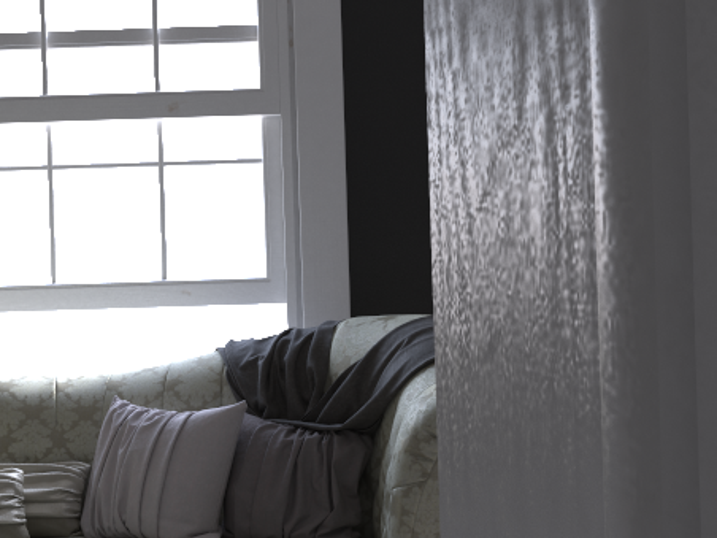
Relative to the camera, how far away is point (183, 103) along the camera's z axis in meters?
5.33

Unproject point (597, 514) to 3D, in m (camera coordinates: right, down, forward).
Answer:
(0.04, 0.04, 0.22)

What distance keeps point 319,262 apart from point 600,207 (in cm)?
511

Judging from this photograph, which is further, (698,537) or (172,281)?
(172,281)

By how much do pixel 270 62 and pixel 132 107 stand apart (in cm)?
55

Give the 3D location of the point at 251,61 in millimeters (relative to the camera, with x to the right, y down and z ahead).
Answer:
(-410, -791, 5372)

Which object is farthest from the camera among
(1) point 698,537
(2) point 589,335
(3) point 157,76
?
(3) point 157,76

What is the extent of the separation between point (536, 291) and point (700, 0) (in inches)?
2.4

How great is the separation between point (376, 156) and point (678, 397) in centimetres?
529

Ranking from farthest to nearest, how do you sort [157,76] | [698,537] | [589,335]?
1. [157,76]
2. [589,335]
3. [698,537]

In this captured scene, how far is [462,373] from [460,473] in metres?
0.02

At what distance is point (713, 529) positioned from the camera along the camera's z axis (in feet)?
0.64

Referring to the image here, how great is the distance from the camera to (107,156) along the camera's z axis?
5.40m

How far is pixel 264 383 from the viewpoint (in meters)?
4.65

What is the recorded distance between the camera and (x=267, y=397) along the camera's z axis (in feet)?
15.3

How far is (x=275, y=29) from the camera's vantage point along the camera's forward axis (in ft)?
17.6

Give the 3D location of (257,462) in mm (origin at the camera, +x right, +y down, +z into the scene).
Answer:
(-317, 609, 4396)

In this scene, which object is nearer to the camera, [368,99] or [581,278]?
[581,278]

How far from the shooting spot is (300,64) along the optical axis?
210 inches

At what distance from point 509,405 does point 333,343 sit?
442cm

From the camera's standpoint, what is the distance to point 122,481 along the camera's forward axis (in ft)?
14.4

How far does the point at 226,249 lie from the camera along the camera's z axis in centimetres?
541

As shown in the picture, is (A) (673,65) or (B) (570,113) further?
(B) (570,113)
